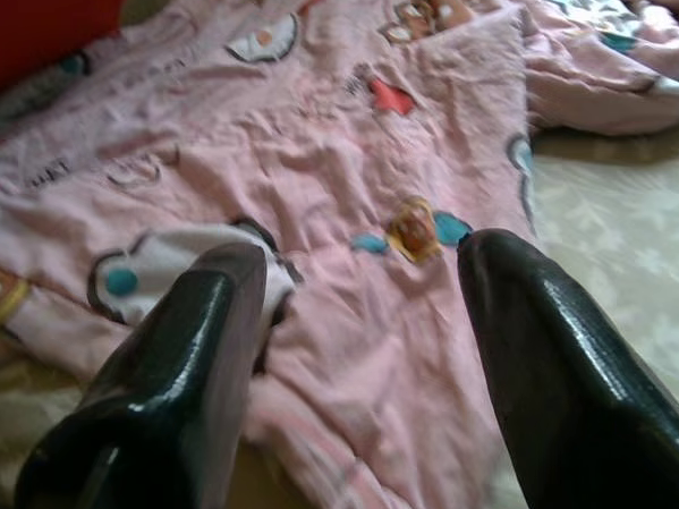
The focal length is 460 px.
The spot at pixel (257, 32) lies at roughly 75 centimeters from the camera.
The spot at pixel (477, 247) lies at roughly 9 centimeters from the camera.
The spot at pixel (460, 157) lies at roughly 51 centimeters from the camera.
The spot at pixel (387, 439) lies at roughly 32 centimeters from the camera.
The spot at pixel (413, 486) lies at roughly 30 centimeters from the camera.
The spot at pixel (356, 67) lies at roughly 61 centimeters from the camera.
